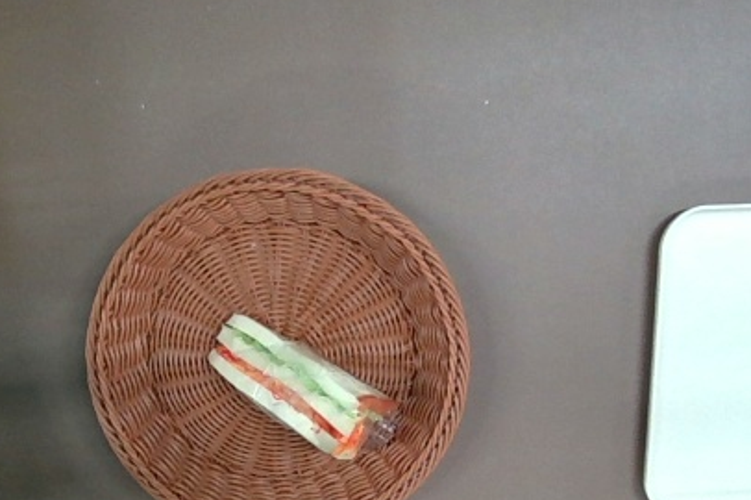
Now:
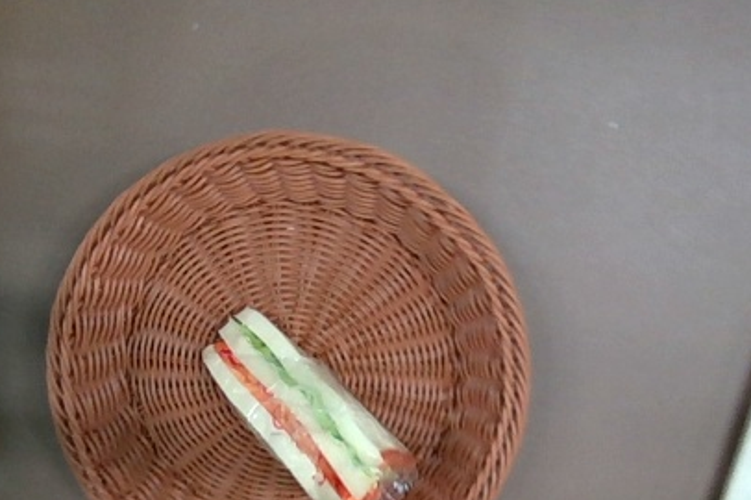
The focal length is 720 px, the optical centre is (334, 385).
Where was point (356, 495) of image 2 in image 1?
[345, 433]
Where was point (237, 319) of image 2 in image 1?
[228, 325]
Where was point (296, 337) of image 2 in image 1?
[278, 328]
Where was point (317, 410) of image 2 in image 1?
[303, 378]
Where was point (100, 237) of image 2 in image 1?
[109, 287]
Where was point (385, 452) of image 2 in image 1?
[361, 397]
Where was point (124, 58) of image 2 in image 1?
[94, 143]
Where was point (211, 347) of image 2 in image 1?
[214, 351]
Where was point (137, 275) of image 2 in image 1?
[144, 309]
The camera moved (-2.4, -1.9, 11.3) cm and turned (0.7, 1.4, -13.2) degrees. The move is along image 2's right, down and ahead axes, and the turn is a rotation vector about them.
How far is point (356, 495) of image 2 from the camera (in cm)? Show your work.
Same point in image 1: (345, 433)
Lens distortion: small
Corrected for the turn = (345, 433) rotated by (-0.7, -1.4, 13.2) degrees = (315, 441)
Parallax in y = 441 - 495 = -54 px
Pixels from centre = 441 - 385 = 56 px
Depth = (focal length × move down - pixels from centre × move ahead) / parallax = (720 × (-1.9) - 56 × 11.3) / (-54) = (-1368 - 632.8) / (-54) = -2000.8 / (-54) = 37.1 cm
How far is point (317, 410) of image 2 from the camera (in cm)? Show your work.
Same point in image 1: (303, 378)
Lens distortion: small
Corrected for the turn = (303, 378) rotated by (-0.7, -1.4, 13.2) degrees = (287, 378)
Parallax in y = 378 - 410 = -32 px
Pixels from centre = 378 - 385 = -7 px
Depth = (focal length × move down - pixels from centre × move ahead) / parallax = (720 × (-1.9) - (-7) × 11.3) / (-32) = (-1368 - (-79.1)) / (-32) = -1288.9 / (-32) = 40.3 cm
